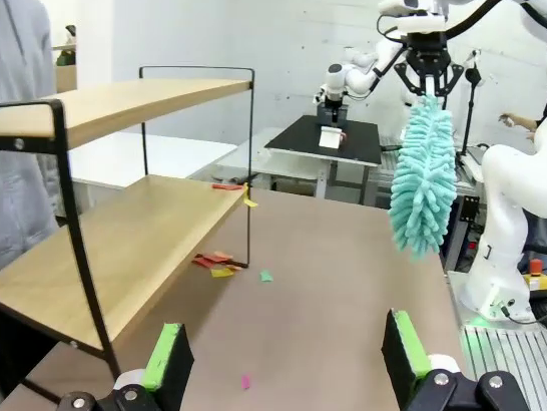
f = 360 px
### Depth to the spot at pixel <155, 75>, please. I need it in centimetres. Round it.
Approximately 216 cm.

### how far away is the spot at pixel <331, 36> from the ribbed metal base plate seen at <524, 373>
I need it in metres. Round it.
The distance is about 3.25 m.

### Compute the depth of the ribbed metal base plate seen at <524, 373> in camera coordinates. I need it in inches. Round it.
It's 23 in away.

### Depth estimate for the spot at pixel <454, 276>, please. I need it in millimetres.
Roughly 917 mm.

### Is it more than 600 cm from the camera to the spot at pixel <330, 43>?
No

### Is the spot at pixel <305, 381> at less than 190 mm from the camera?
No

